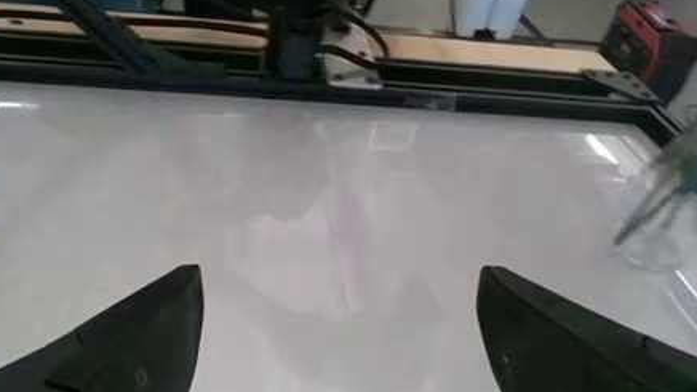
Guess how far point (170, 109) is from the lens. I need it in mm. Reply in plain English.
Answer: Somewhere near 443 mm.
Which sits further from the lens, point (338, 181) or point (584, 106)? Reply in plain English.
Answer: Point (584, 106).
What's the depth of point (657, 84) in this frame, in mm? Reply in plain English.
Answer: 2224 mm or so.
need distance point (584, 106) to point (221, 20)
I need it in mm. Reply in plain English.
Answer: My estimate is 403 mm.
Less than 200 mm between the lens and point (517, 244)? (Y/N)
Answer: N.
How far from point (338, 181) is point (657, 84), in mm? Reply in plain English.
Answer: Estimated: 2253 mm.
